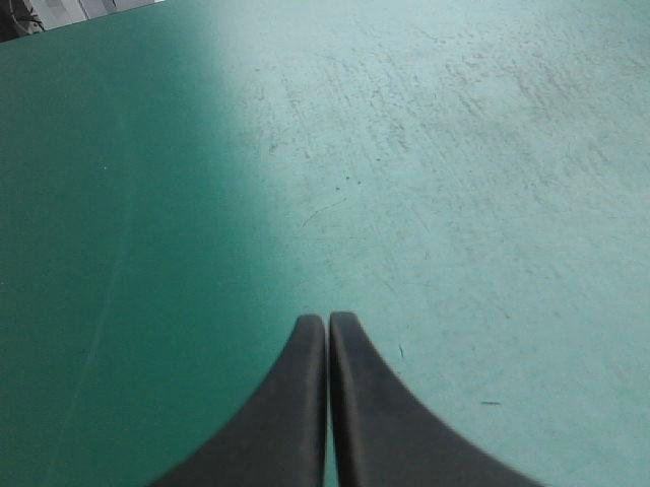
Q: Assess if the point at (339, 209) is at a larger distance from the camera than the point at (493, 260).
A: Yes.
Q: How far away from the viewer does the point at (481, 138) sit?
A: About 39.2 cm.
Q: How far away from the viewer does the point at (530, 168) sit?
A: About 36.2 cm.
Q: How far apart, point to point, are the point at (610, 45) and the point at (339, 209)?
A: About 29.8 cm.
